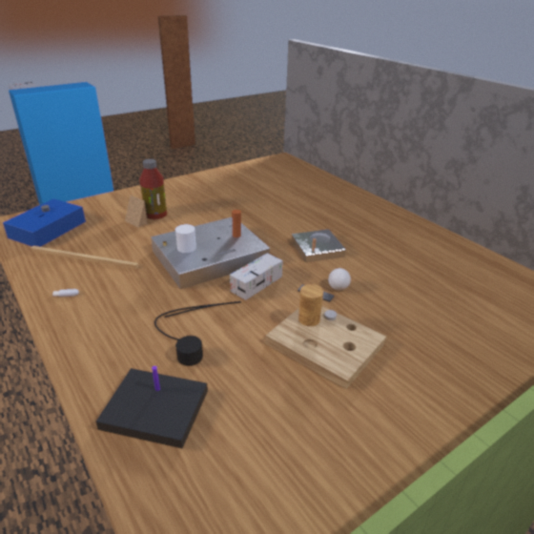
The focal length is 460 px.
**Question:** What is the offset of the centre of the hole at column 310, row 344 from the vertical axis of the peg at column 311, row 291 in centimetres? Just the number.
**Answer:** 6.3

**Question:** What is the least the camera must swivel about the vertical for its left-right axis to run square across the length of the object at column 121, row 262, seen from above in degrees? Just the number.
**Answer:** 76

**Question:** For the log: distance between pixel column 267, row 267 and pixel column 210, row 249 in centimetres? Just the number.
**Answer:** 13.9

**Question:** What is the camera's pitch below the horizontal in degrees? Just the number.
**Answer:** 33

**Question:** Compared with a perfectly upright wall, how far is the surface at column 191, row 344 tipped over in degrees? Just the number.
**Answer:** 90

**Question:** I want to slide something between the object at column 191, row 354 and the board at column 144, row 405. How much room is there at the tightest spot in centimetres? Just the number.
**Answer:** 4.1

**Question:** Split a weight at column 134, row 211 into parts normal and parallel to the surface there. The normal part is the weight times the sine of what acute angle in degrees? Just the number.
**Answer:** 24

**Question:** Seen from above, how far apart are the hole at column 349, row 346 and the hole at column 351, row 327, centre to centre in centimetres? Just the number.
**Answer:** 4.9

